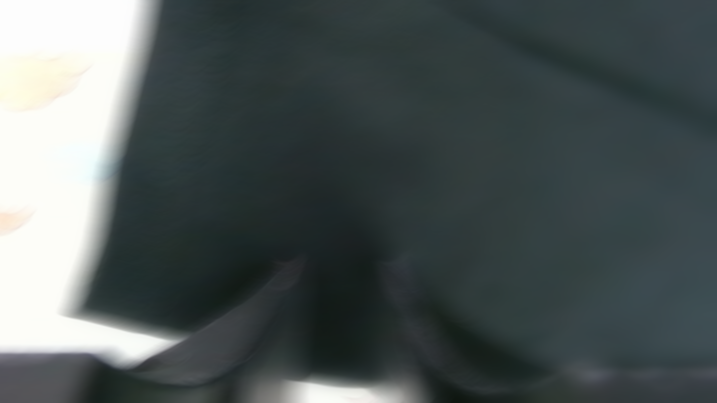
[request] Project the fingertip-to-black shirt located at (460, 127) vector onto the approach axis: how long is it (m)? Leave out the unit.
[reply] 0.027
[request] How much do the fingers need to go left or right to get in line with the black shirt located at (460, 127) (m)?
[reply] 0.035 right
